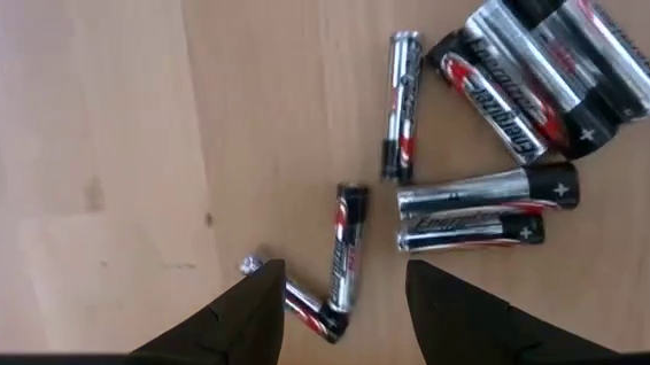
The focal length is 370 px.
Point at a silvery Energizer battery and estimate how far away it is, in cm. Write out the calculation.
Pixel: (451, 57)
Endpoints: (439, 43), (537, 160)
Apparent size = √((537 - 439)² + (160 - 43)²) = 153 px
True size ≈ 4.3 cm
Distance from the camera = focal length · true size / apparent size = 370 · 4.3 / 153 = 10.4 cm
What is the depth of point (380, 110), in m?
0.118
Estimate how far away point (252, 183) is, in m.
0.132
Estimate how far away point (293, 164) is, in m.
0.127
